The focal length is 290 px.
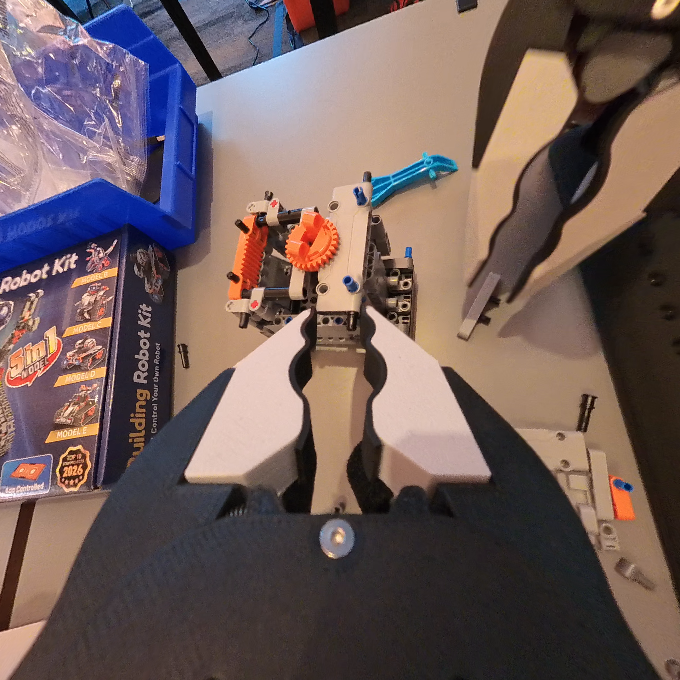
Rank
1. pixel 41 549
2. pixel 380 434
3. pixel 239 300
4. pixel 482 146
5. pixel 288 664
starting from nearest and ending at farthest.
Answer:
1. pixel 288 664
2. pixel 380 434
3. pixel 482 146
4. pixel 239 300
5. pixel 41 549

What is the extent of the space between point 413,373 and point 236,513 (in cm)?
6.1

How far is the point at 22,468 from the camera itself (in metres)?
0.216

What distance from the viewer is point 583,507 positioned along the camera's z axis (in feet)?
0.552

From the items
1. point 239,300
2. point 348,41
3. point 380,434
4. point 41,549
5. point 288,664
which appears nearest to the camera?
point 288,664

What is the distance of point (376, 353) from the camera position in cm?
10.0

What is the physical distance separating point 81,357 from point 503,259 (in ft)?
1.134

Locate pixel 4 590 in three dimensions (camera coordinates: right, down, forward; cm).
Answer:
(-31.2, 23.3, 26.5)

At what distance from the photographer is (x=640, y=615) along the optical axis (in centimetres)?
15.6

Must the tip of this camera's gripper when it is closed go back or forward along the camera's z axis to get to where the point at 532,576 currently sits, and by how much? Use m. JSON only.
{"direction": "back", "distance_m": 0.107}

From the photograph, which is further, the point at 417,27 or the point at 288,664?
the point at 417,27

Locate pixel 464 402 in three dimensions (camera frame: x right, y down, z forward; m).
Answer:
(0.035, 0.018, 0.081)

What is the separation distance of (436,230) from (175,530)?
0.257m

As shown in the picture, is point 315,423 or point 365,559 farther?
point 315,423

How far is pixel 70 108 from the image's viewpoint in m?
0.284

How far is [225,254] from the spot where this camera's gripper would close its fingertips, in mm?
203

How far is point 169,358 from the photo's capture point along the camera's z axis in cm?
27.5

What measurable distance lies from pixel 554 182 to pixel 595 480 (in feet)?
0.716

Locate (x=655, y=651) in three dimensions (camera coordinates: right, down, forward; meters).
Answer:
(0.168, 0.166, 0.152)

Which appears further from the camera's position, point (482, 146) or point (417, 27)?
point (417, 27)

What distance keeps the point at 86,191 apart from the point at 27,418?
18.6 cm

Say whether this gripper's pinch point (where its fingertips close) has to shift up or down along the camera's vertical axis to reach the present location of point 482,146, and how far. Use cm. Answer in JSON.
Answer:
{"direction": "up", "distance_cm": 7.2}

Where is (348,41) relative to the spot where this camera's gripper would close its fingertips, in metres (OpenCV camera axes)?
(0.010, -0.327, 0.176)

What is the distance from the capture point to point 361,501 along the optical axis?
0.205 m

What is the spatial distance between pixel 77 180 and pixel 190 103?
148 mm

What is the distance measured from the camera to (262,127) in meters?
0.330

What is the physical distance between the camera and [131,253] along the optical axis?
0.258m
